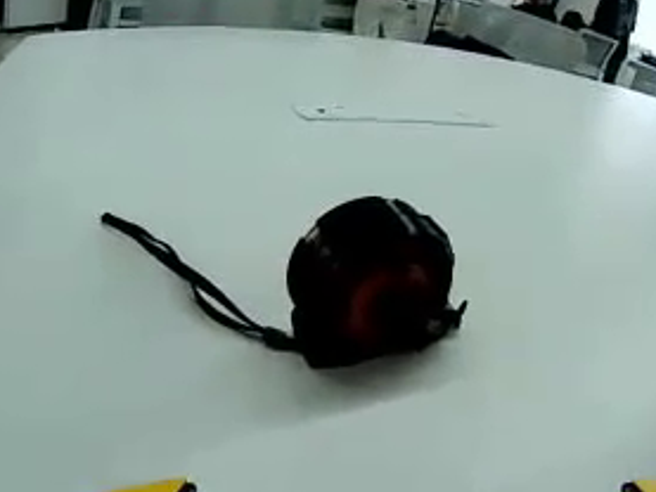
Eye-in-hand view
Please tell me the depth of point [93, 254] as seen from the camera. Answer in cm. Close to 32.0cm.
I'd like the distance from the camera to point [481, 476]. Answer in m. I'd say 0.213m.
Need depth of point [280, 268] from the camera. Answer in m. Point [280, 268] sits about 0.337m away.
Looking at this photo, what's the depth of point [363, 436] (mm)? Point [363, 436] sits about 230mm away.
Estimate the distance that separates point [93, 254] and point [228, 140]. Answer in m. They're about 0.226m apart.
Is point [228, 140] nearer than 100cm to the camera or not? yes
